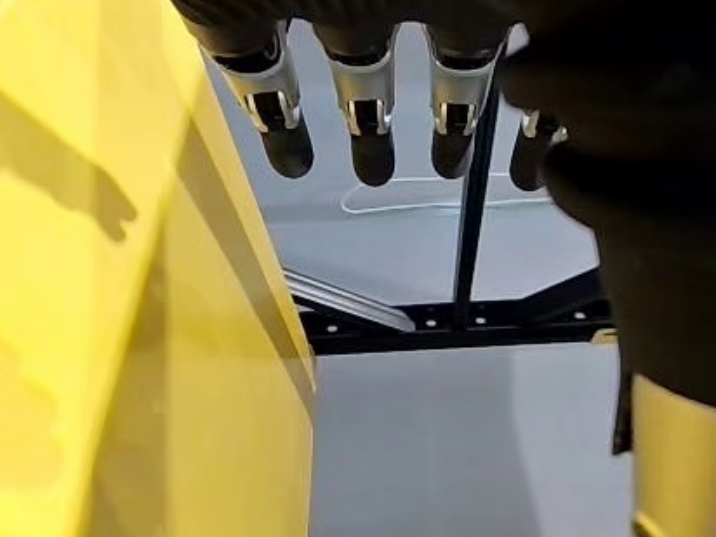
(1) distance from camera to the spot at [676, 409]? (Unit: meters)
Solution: Looks like 0.059 m.
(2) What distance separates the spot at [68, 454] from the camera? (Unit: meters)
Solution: About 0.148 m from the camera.
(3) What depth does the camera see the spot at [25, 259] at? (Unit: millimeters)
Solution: The depth is 141 mm.
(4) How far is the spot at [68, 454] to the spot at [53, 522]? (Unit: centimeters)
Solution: Somewhere around 1.7 cm.
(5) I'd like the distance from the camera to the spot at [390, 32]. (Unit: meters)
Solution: It's roughly 0.142 m from the lens.
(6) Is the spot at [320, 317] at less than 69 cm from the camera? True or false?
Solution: true
